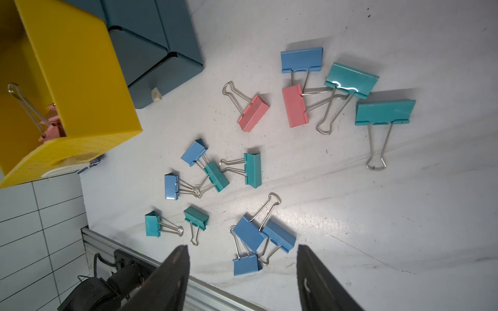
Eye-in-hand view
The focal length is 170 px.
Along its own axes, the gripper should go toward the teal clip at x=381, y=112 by 15.8 cm to the right and 4.0 cm up.
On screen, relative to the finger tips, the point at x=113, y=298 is lower.
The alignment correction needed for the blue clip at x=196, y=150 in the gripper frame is 8.8 cm to the left and 4.9 cm down.
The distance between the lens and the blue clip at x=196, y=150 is 32.3 cm.
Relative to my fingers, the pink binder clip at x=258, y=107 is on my right.
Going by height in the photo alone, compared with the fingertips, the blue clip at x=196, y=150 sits higher.
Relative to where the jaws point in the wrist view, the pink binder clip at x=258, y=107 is 3.2 cm up.
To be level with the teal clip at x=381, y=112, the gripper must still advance 13.8 cm.
